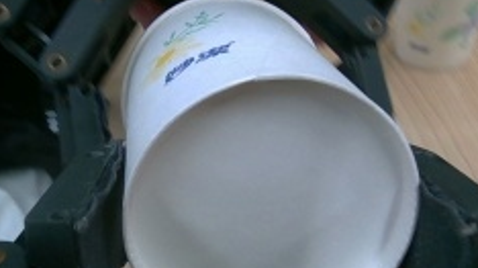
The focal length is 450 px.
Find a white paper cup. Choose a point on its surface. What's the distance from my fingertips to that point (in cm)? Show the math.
Where the fingertips would meet: pixel (250, 174), depth ≈ 11.2 cm
White paper cup: pixel (272, 195), depth ≈ 7.9 cm
Forward = object depth - fingertip depth = 7.9 - 11.2 = -3.3 cm
Right of the fingertips ≈ 0.1 cm
Down from the fingertips ≈ 0.2 cm
Straight-line distance = sqrt(forward^2 + right^2 + down^2) = sqrt((-3.3)^2 + 0.1^2 + 0.2^2) = 3.3 cm
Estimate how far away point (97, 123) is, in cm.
13.1
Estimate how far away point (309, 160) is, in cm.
7.7
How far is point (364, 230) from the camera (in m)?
0.082
